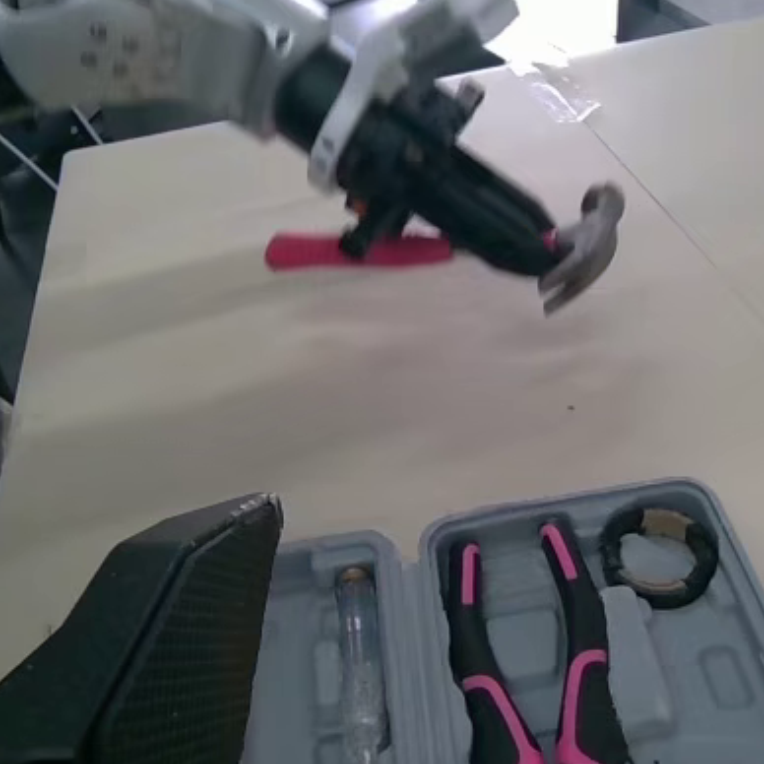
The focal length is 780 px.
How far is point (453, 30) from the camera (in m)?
0.29
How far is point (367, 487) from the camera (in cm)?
35.2
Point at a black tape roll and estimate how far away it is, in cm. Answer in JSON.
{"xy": [650, 522], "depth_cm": 31.0}
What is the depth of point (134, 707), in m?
0.06
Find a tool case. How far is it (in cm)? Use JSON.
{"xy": [743, 715], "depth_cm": 25.8}
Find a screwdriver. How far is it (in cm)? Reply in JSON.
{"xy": [357, 593], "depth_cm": 29.8}
